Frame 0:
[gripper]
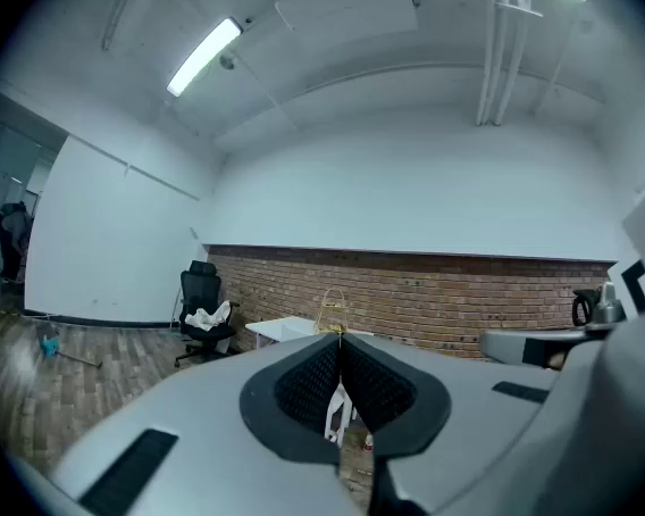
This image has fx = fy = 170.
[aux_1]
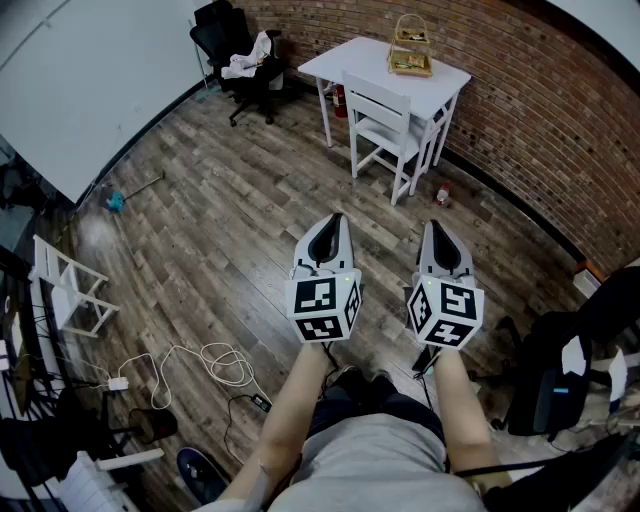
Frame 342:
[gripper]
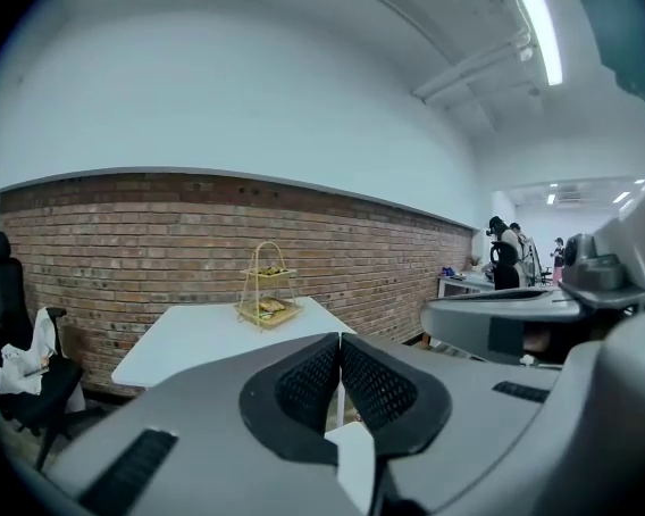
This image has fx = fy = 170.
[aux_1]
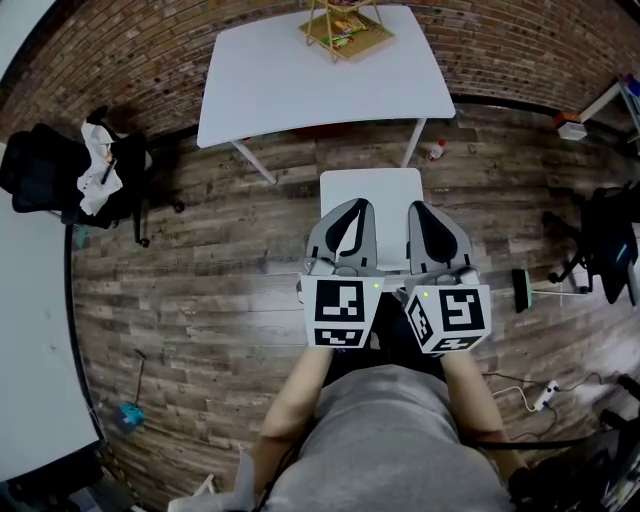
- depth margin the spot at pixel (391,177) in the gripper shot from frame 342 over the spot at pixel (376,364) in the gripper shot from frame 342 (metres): 1.073
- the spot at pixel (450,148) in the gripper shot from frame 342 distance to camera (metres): 1.561
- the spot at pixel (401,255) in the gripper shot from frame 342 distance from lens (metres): 1.440
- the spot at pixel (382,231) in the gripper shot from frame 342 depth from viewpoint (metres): 1.315
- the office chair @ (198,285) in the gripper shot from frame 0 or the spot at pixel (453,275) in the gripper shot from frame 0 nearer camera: spot at pixel (453,275) in the gripper shot from frame 0
